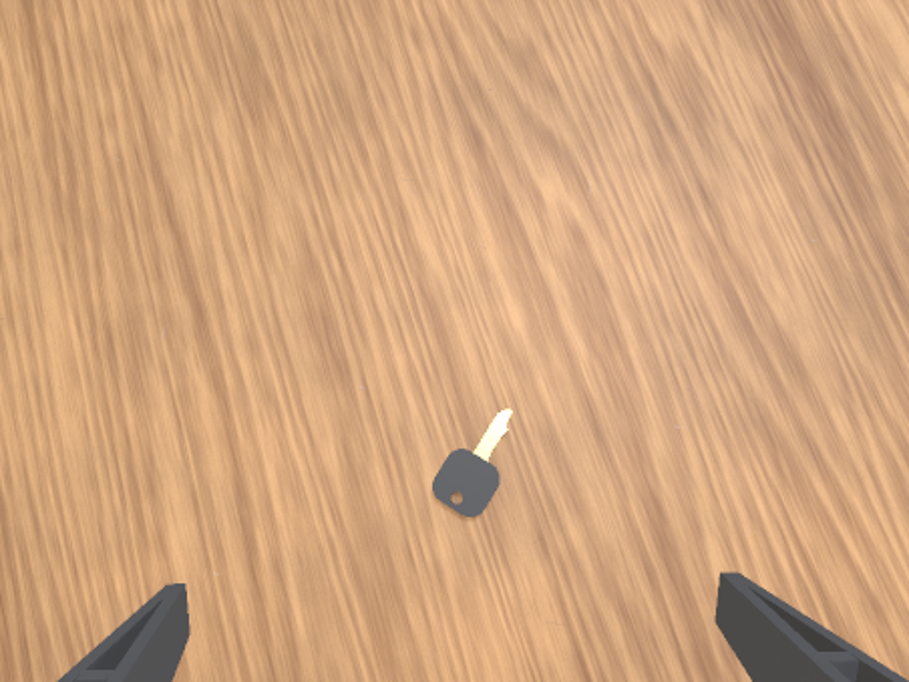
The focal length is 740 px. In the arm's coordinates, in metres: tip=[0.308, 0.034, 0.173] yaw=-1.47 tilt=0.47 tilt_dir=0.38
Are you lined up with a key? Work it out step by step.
Key: pixel (471, 473)
Where the gripper would land: (475, 565)
Gap right in the image ≈ 0.000 m
Gap up in the image ≈ 0.030 m
Image right, in the arm's axes = (cos(yaw), sin(yaw)) = (cos(-1.47), sin(-1.47)) = (0.101, -0.995)
Image up, in the arm's axes = (-sin(yaw), cos(yaw)) = (0.995, 0.101)
Move = gap right · image right + gap up · image up = 0.000 · (0.101, -0.995) + 0.030 · (0.995, 0.101) = (0.030, 0.003) m
Goal = tip + move = (0.308, 0.034) + (0.030, 0.003) = (0.338, 0.037) m
Distance to move = √(0.030² + 0.003²) = 0.030 m
Lined up (within 0.02 m)? 0.030 ≥ 0.02, so no
